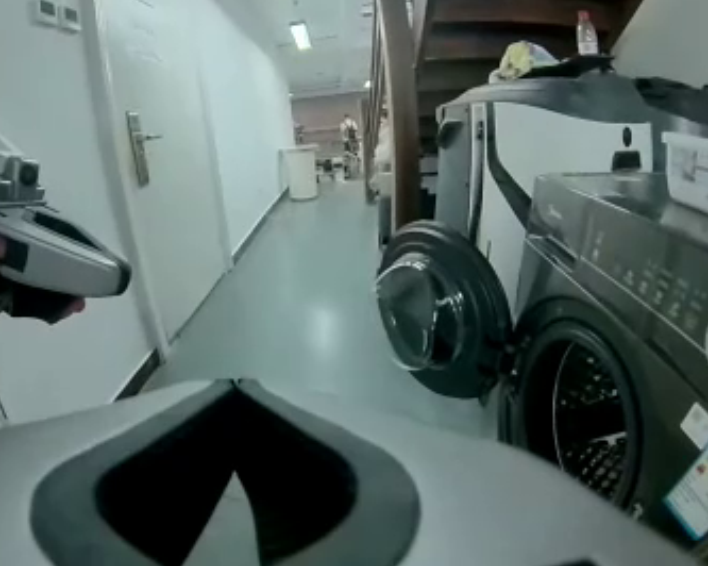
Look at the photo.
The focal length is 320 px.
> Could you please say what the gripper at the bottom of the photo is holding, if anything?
The gripper doesn't appear to be holding or touching anything.
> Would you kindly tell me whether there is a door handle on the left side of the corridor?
Yes, there is.
> What's the range from the camera to the white corridor at pixel (273, 260)? (Unit: m) Number only.
2.5
> Which of the two, the point at (281, 215) or the point at (381, 109), is further from the camera?
point at (281, 215)
> How far off is the point at (496, 426) from whoever took this picture? (Unit: m) Number only.
0.8
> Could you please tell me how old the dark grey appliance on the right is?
Sorry, I can't tell its age.
